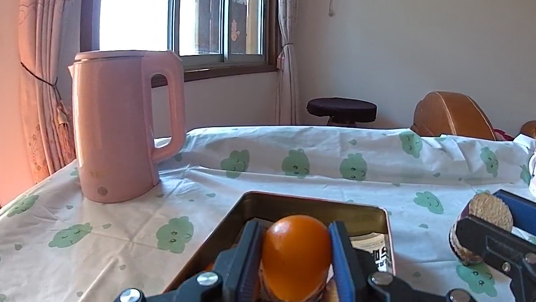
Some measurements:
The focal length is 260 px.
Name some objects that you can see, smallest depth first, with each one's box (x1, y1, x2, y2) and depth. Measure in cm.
- pink electric kettle: [69, 51, 186, 203], 31.0 cm
- brown leather sofa: [411, 91, 496, 140], 138.9 cm
- black round stool: [307, 98, 377, 127], 204.2 cm

